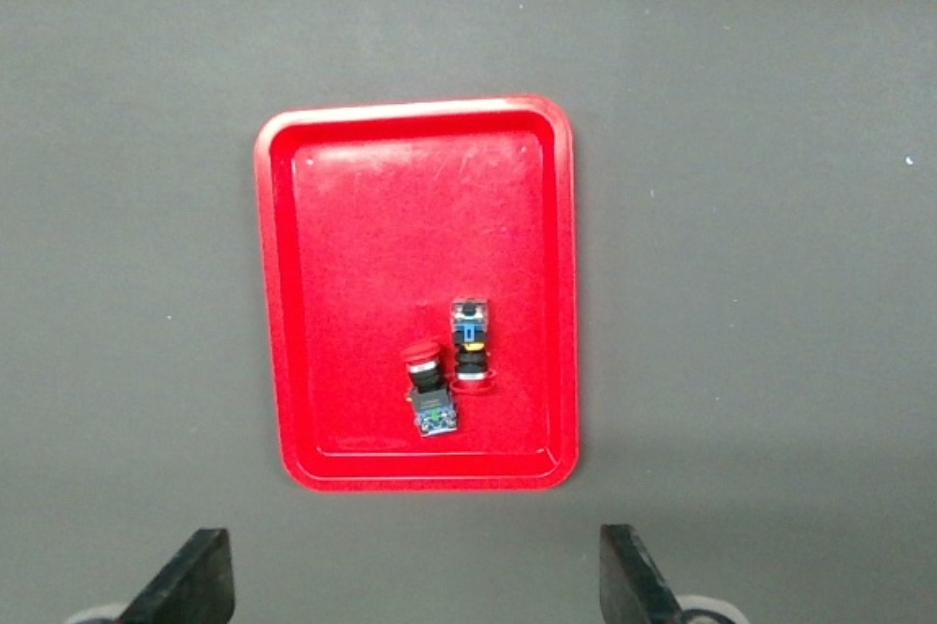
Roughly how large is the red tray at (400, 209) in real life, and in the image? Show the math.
Actual size: about 33.3 cm
Opposite edges: (411, 105), (425, 488)
Size in pixels = sqrt((425 - 411)^2 + (488 - 105)^2) = 383 px
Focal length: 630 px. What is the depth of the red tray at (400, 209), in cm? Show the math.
Depth = focal length * actual size / size in pixels = 630 * 33.3 / 383 = 54.8 cm
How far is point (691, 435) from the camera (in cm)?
56.2
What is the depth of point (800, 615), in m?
0.579
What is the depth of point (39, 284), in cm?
59.8
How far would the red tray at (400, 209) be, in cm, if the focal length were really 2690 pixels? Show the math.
Depth = focal length * actual size / size in pixels = 2690 * 33.3 / 383 = 233.9 cm
